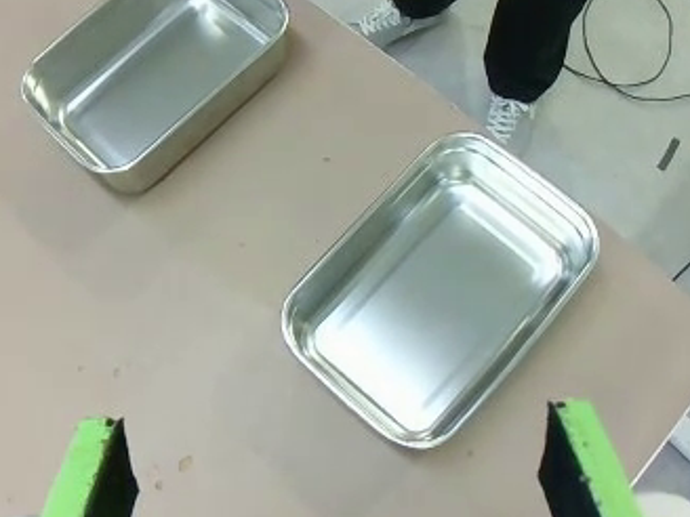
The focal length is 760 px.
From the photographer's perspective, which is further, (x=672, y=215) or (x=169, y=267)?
(x=672, y=215)

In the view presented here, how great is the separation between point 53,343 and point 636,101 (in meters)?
1.423

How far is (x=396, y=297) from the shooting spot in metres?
0.503

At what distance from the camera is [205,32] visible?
1.896 ft

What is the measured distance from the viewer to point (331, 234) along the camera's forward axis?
520 mm

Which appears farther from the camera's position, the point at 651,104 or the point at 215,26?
the point at 651,104

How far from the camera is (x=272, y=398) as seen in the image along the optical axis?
0.485 metres

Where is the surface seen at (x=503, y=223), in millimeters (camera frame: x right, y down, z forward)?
(109, -23, 511)

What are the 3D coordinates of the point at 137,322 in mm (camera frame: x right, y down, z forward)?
(-141, 45, 503)

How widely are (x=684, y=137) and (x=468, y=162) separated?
49.17 inches

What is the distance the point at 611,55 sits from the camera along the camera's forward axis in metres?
1.610

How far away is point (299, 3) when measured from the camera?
58.3 cm

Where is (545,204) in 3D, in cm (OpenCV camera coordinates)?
(12.8, -3.3, 47.2)

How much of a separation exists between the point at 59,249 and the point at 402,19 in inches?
47.61

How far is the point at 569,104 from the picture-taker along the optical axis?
5.159ft

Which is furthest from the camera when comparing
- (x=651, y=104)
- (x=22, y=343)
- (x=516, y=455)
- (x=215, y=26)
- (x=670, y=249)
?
(x=651, y=104)

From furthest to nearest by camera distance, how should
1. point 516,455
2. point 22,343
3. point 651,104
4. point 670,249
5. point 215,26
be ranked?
point 651,104 > point 670,249 > point 215,26 > point 22,343 > point 516,455

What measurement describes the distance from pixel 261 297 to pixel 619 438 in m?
0.256

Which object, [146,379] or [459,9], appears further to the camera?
[459,9]

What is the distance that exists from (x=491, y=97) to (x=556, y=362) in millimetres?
1180

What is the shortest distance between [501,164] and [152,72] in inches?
11.02

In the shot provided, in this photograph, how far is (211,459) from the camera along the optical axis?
47.2 cm

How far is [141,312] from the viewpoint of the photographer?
0.506 m
